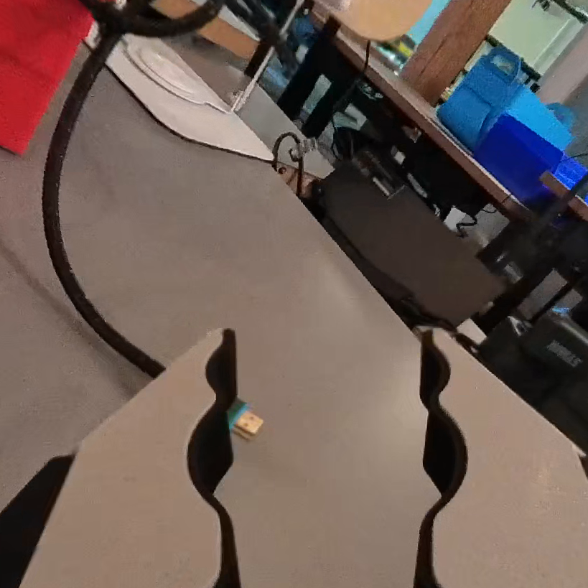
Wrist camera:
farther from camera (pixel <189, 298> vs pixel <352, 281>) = pixel <352, 281>
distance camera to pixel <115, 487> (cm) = 8.6
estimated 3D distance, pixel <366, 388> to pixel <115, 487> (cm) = 30.7
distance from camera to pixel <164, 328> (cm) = 30.3
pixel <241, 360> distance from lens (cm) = 32.2
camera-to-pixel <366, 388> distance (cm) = 38.1
